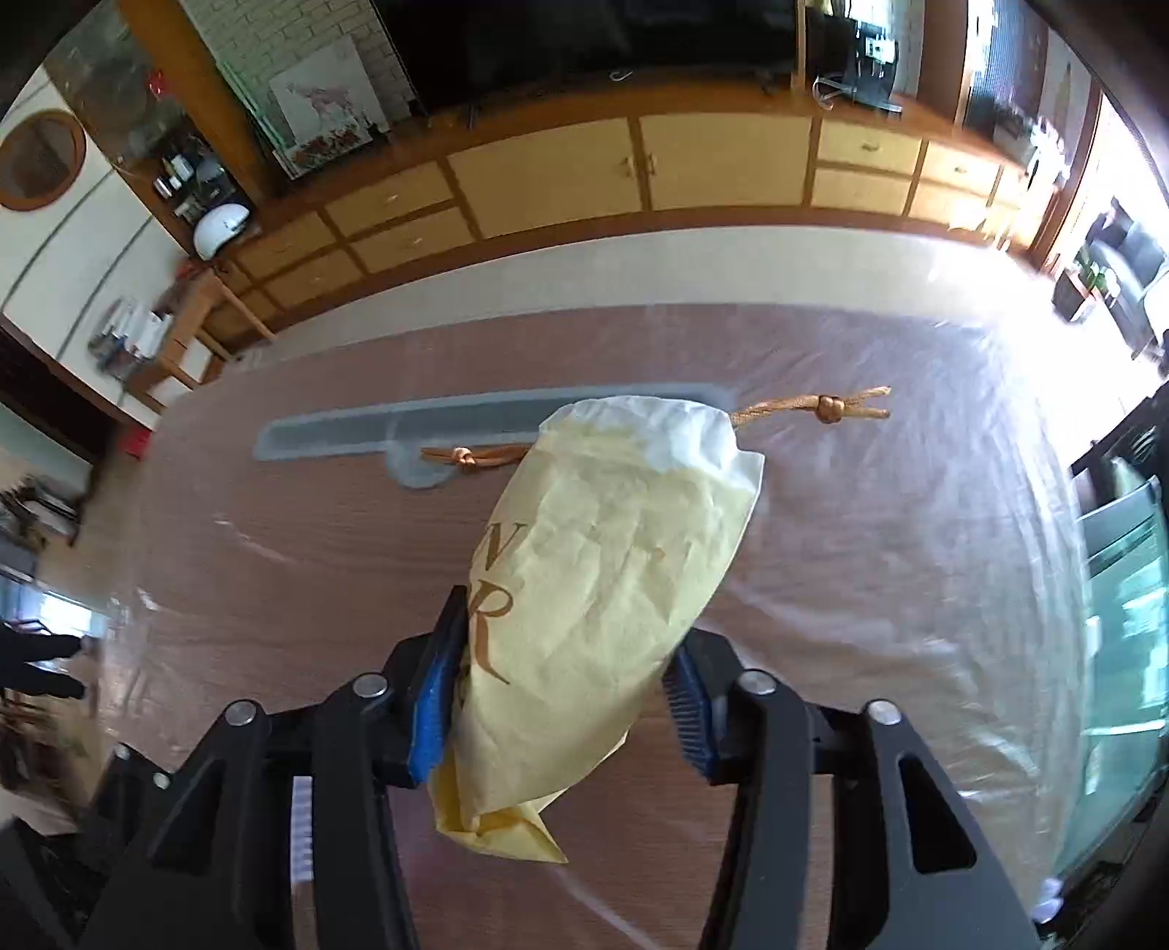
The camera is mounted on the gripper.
| true width of the yellow paper bag at 606,555 | 50 millimeters |
| lens-to-yellow paper bag at 606,555 distance | 97 millimeters |
